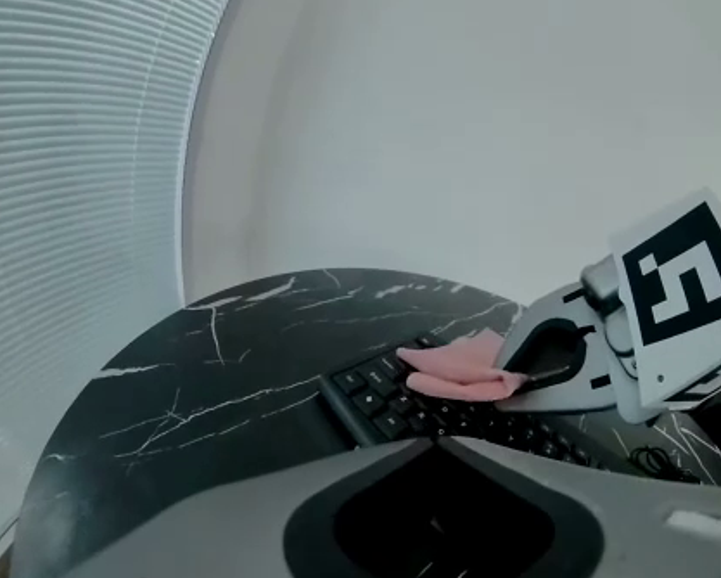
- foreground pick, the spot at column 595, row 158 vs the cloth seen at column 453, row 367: The cloth seen at column 453, row 367.
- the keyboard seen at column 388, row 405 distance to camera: 18 cm.
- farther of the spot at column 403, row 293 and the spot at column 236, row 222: The spot at column 236, row 222.
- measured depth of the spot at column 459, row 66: 60 cm.
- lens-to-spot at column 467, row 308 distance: 43 cm.
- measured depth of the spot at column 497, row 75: 57 cm.
